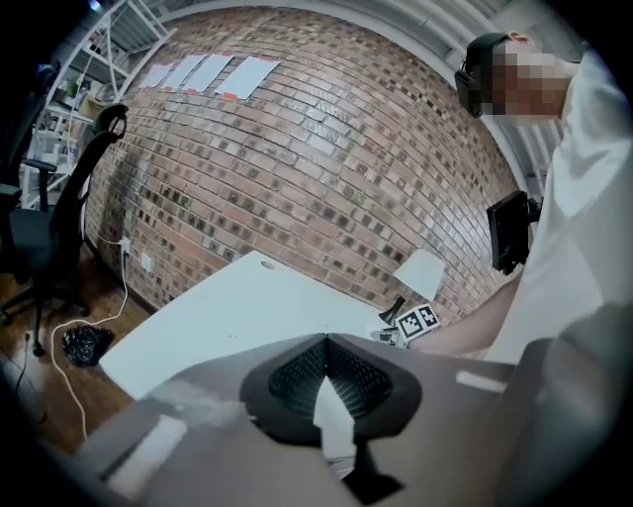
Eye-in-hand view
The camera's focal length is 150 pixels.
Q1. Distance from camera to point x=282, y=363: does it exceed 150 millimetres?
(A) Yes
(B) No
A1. B

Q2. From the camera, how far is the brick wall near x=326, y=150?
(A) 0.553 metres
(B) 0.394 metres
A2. A

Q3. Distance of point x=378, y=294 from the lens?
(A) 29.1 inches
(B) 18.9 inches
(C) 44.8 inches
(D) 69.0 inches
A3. A

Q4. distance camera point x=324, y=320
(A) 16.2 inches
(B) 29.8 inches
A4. A

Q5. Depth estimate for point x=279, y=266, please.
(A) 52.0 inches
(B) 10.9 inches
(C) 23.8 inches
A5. C

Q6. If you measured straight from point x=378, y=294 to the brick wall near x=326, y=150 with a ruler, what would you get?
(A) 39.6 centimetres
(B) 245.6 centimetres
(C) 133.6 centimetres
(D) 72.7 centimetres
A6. D

